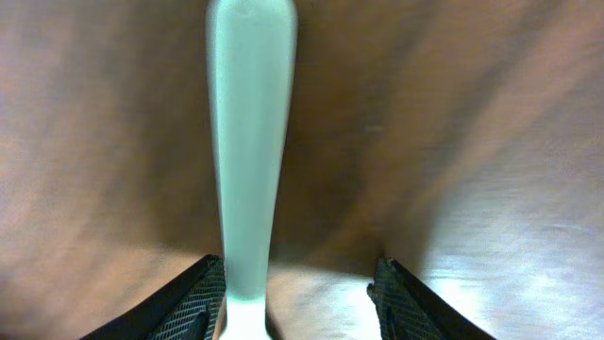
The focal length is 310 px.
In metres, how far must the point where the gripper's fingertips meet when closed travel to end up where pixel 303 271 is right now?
0.007

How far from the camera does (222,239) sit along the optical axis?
103 mm

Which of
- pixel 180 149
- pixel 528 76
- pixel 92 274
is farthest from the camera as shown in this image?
pixel 92 274

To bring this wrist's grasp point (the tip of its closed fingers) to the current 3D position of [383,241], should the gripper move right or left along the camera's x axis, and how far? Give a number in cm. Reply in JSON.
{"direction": "right", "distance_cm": 2.6}

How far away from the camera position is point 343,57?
0.082 meters

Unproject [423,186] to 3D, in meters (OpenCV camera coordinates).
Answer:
(0.035, 0.005, 0.087)

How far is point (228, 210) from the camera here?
3.81 inches

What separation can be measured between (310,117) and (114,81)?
0.063m

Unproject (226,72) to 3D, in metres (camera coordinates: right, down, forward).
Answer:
(-0.021, -0.027, 0.086)

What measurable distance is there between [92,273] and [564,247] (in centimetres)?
15.9

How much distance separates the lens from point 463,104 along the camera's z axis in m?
0.080

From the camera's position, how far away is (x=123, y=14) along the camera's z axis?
0.296ft

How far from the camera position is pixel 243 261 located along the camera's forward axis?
0.330 ft

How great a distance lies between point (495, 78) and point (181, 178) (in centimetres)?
9.5

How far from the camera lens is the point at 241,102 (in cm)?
8.7

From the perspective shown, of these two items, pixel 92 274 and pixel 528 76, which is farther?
pixel 92 274

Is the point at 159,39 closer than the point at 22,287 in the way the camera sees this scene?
Yes

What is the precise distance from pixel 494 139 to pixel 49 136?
0.141 meters

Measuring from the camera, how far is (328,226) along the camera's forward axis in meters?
0.095

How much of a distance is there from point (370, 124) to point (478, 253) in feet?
0.164

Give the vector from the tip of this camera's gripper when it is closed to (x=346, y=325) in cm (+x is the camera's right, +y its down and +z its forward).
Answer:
(1.6, 1.8, 0.8)

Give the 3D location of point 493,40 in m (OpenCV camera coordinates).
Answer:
(0.048, -0.032, 0.075)

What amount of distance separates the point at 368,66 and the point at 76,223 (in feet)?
0.382

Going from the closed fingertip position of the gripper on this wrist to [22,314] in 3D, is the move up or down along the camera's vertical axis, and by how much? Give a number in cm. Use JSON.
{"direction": "down", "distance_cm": 2.7}

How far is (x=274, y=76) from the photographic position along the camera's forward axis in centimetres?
8.5

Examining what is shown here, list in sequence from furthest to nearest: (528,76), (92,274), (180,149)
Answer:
(92,274), (180,149), (528,76)
